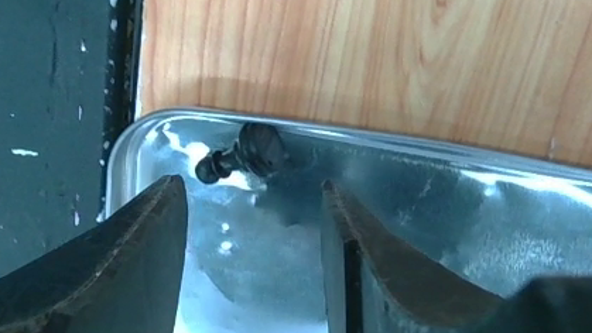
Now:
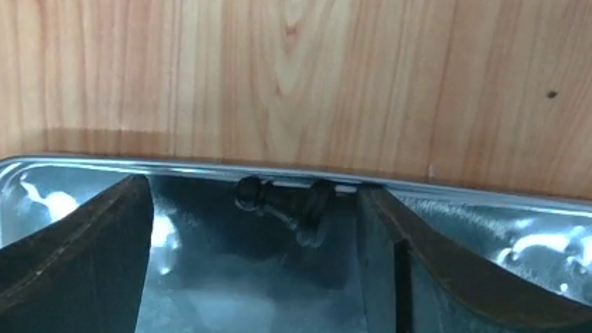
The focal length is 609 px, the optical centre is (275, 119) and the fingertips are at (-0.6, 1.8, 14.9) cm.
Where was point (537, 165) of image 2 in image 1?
out of view
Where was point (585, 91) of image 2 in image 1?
out of view
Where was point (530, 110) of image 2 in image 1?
out of view
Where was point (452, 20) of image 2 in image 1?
out of view
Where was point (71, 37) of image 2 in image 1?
out of view
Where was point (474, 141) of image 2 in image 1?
out of view
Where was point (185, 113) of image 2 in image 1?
[332, 71]
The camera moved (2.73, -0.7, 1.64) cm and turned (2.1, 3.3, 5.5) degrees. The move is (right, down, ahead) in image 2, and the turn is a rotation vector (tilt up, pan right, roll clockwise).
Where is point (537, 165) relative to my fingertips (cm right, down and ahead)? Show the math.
Same point in image 1: out of view, so can't triangulate
Estimated depth ~ 14.7 cm
Right of the camera = (x - centre x) * depth / focal length = (537 - 275) * 14.7 / 609 = 6.3 cm
Down from the camera = (y - centre y) * depth / focal length = (165 - 119) * 14.7 / 609 = 1.1 cm
From the fingertips = (right, down, depth) - fingertips = (6.3, 1.1, 14.7) - (-0.6, 1.8, 14.9) = (6.9, -0.7, -0.2) cm
Between the fingers? no
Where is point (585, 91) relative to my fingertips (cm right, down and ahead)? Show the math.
Same point in image 1: out of view, so can't triangulate
Estimated depth ~ 14.1 cm
Right of the camera = (x - centre x) * depth / focal length = (585 - 275) * 14.1 / 609 = 7.2 cm
Down from the camera = (y - centre y) * depth / focal length = (91 - 119) * 14.1 / 609 = -0.6 cm
From the fingertips = (right, down, depth) - fingertips = (7.2, -0.6, 14.1) - (-0.6, 1.8, 14.9) = (7.8, -2.4, -0.8) cm
Between the fingers? no
